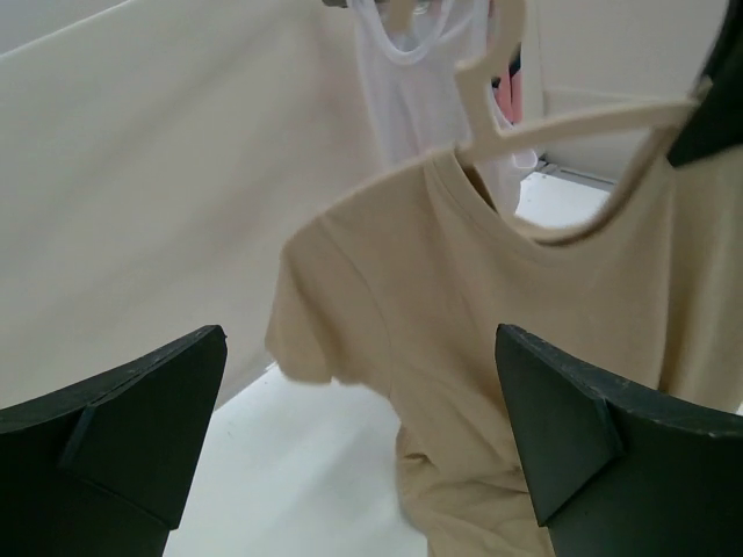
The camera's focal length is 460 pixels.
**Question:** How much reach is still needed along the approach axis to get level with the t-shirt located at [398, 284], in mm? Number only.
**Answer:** 163

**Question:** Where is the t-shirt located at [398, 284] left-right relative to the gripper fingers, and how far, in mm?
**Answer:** right 27

